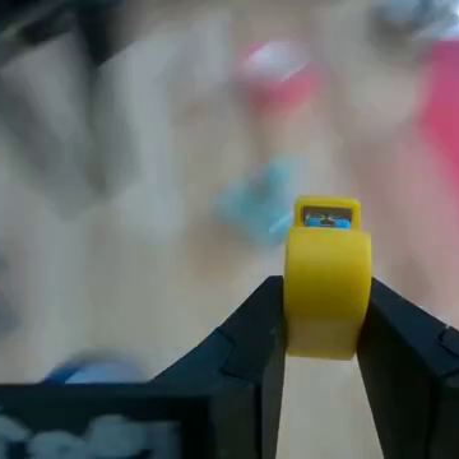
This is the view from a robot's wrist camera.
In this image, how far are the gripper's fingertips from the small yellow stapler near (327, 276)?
Roughly 2.6cm.
